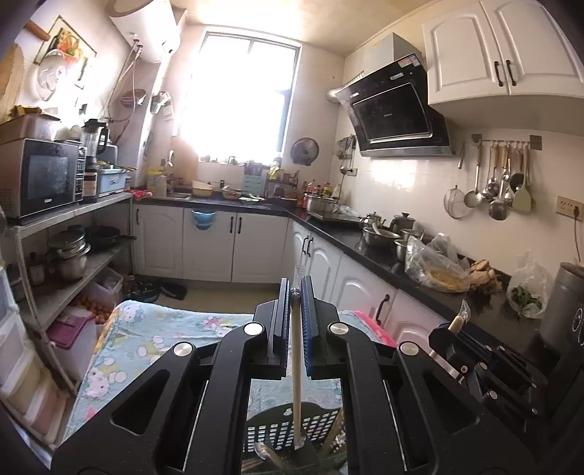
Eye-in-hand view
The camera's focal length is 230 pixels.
Along the optical axis, what's the offset from the surface at (339, 384) to the surface at (431, 204)?
Answer:
71.5 cm.
From where the camera stands, is the black counter located at (398, 266) or the blue cartoon-print cloth located at (145, 336) closer?
Answer:
The blue cartoon-print cloth.
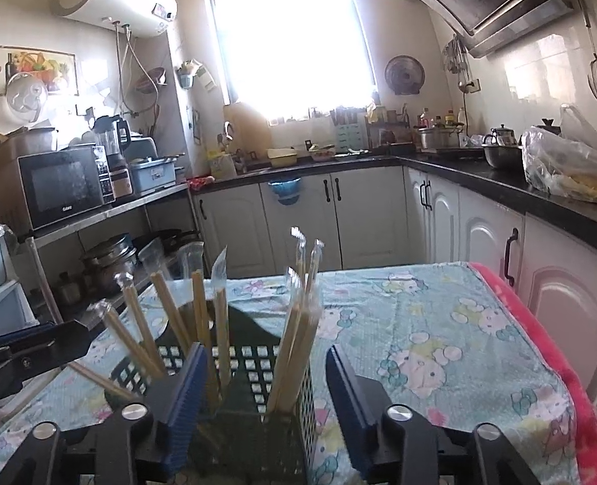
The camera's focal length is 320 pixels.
Along the optical axis, what's the offset from the dark green perforated plastic holder located at (264, 430) to the surface at (278, 206)?
Answer:
160.9 cm.
From where the camera stands, is the surface at (95, 418) or the surface at (35, 80) closer?
Answer:
The surface at (95, 418).
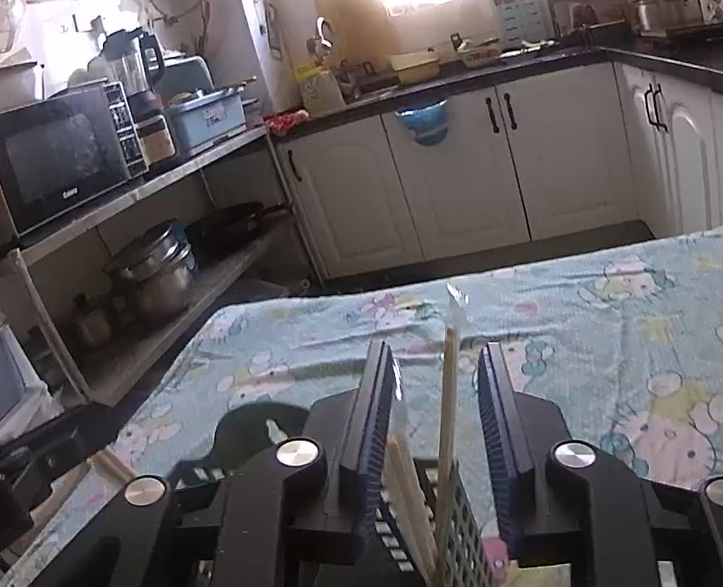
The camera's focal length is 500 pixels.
From where the camera stands, is the caddy located at (464, 565) or the surface at (657, 38) closer?
Answer:
The caddy located at (464, 565).
